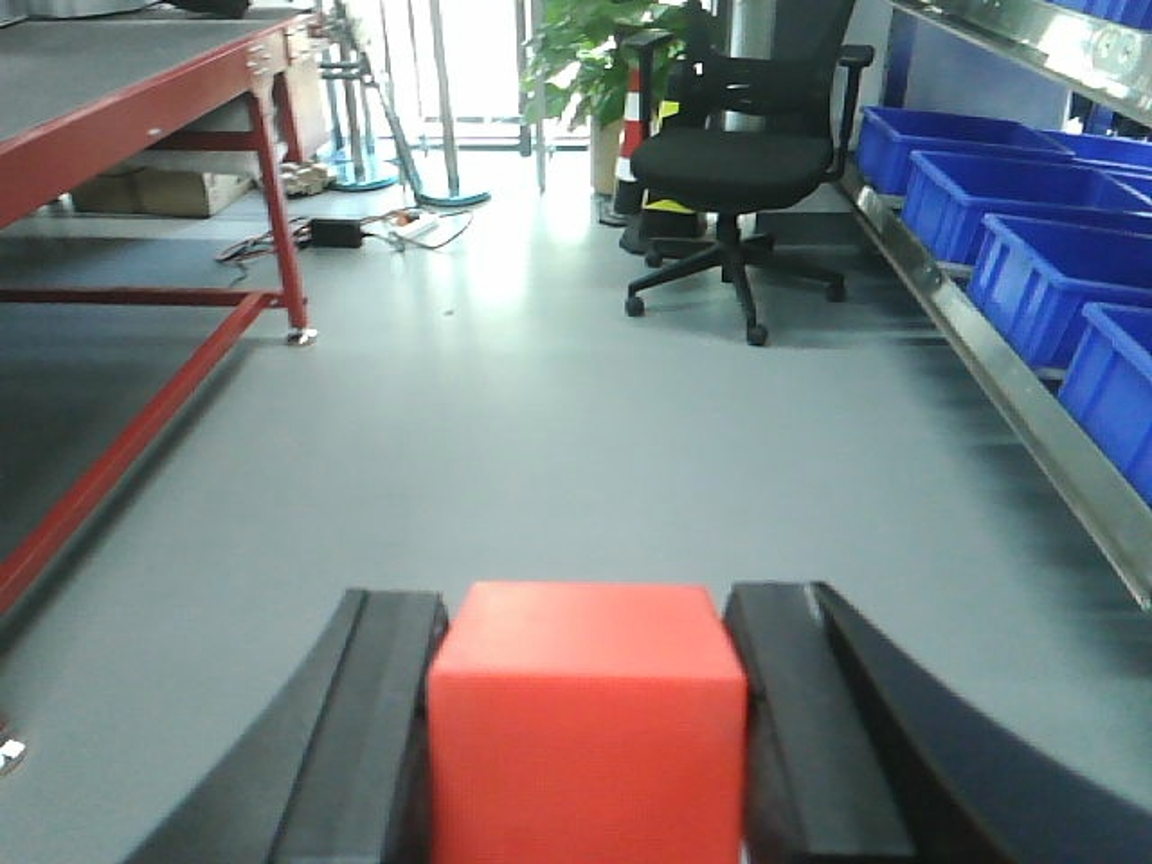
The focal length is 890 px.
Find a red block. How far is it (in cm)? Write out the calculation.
Location: (585, 702)
Edges: (431, 723), (744, 723)
Size in the image = 744 - 431 = 313 px
Real size: about 3.1 cm
Depth = focal length * real size / size in the image = 890 * 3.1 / 313 = 8.8 cm
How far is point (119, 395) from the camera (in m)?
2.217
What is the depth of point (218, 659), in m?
1.483
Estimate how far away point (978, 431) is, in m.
1.982
